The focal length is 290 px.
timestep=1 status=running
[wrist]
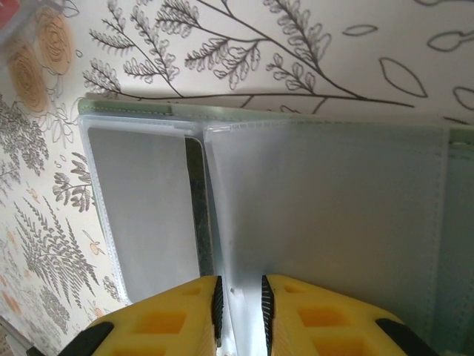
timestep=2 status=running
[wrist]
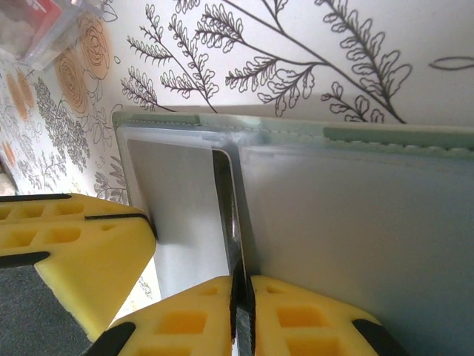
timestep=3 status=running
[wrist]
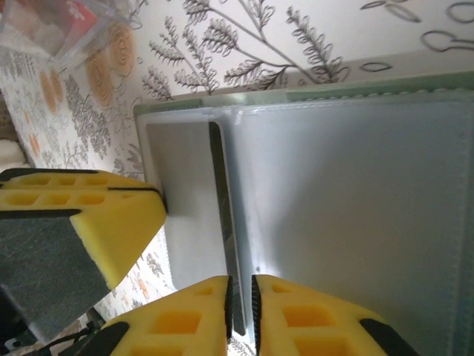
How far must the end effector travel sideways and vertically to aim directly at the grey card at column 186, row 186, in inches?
1.0 to the left, 0.5 up

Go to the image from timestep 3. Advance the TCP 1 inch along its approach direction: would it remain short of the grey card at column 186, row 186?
yep

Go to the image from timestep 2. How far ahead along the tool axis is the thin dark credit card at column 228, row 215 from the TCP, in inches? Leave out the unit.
0.3

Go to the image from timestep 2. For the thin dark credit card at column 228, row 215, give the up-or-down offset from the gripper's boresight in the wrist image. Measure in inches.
0.9 up

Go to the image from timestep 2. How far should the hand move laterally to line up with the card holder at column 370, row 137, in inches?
0.9 to the right

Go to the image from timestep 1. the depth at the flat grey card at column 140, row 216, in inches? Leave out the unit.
4.4

